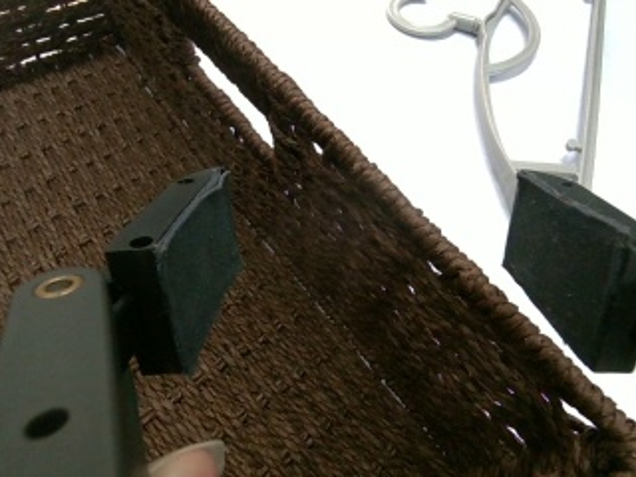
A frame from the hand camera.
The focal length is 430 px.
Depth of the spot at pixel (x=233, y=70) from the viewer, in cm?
17.5 centimeters
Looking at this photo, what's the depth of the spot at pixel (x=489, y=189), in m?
0.281 meters
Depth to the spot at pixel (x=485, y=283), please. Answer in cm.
11.2 centimeters
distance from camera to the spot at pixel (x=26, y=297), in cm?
7.4 centimeters
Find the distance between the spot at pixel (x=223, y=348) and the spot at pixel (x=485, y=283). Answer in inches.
5.8 inches
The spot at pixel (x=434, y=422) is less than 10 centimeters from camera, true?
No
